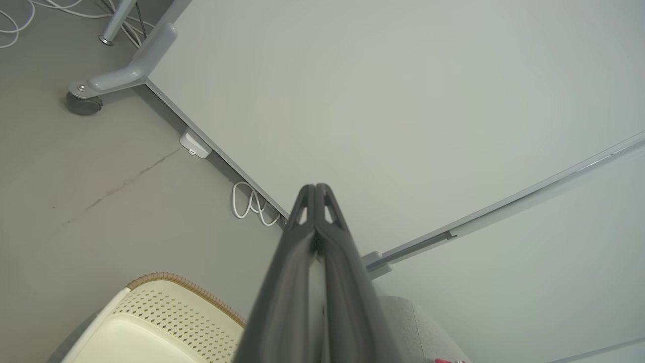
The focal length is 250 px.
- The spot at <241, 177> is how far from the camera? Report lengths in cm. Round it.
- approx. 90 cm
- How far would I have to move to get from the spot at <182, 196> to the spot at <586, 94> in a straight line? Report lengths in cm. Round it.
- approx. 109 cm
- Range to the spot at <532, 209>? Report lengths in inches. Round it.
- approx. 30 in
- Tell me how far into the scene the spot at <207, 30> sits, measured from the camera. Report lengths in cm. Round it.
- approx. 60 cm
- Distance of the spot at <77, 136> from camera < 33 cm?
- no
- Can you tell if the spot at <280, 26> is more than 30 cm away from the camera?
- yes
